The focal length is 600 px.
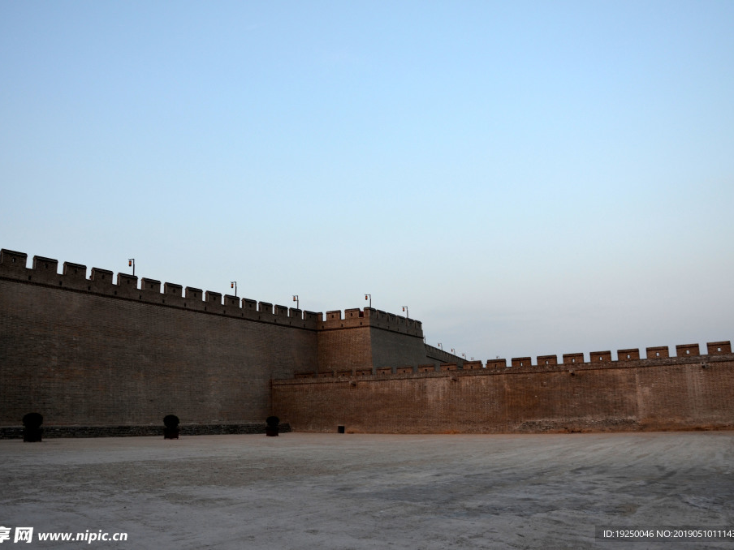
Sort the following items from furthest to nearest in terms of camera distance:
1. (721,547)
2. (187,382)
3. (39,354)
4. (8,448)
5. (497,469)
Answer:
1. (187,382)
2. (39,354)
3. (8,448)
4. (497,469)
5. (721,547)

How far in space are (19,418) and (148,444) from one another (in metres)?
6.20

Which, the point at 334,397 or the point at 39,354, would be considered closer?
the point at 39,354

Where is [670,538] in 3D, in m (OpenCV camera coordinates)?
(2.38, 2.07, 4.73)

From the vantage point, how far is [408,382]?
28.1m

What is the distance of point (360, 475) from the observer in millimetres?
8829

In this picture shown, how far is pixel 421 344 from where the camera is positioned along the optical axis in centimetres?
4025

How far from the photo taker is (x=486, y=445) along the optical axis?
16.0 metres

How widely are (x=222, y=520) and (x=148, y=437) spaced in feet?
66.2

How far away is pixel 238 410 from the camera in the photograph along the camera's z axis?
96.5 ft

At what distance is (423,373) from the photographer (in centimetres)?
2787

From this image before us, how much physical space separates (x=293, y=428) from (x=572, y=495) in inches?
1001

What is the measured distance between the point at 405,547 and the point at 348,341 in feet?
98.9

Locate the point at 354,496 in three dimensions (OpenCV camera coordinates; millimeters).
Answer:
(-140, 2464, 6704)

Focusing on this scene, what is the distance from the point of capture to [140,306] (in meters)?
26.0

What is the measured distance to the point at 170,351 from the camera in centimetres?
2679

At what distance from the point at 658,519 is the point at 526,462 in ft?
17.9

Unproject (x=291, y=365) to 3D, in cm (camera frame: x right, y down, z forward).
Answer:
(-412, 497, 3316)

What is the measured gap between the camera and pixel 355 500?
6.47 metres

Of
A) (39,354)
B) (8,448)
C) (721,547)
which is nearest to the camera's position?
(721,547)

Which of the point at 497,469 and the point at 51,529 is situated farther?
the point at 497,469

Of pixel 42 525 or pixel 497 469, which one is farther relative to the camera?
pixel 497 469

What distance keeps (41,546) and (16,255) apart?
67.8 feet
